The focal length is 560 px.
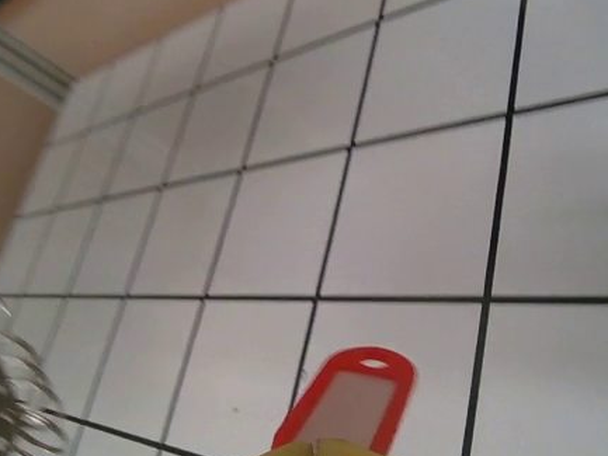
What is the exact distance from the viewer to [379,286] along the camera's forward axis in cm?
29.0

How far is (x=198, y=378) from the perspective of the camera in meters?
0.35

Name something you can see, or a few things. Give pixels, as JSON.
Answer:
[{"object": "red-headed key", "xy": [347, 400]}]

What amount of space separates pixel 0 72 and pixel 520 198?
27.90 inches

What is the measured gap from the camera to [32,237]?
2.033 ft

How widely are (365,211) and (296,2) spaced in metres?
0.23

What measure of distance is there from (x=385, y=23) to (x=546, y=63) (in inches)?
5.12

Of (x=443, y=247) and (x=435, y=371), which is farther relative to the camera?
(x=443, y=247)

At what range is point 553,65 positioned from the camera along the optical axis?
282mm

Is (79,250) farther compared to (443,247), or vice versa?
(79,250)

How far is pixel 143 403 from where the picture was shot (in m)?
0.37

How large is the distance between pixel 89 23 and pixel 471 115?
0.53 m

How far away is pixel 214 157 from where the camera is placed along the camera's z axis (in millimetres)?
448

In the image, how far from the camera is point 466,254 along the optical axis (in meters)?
0.27

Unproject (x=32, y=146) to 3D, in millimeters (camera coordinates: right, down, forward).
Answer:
(-366, -109, 754)

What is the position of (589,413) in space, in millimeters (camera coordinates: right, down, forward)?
(107, 70, 203)

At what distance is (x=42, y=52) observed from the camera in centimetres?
73.7

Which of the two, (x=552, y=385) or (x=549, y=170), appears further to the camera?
(x=549, y=170)
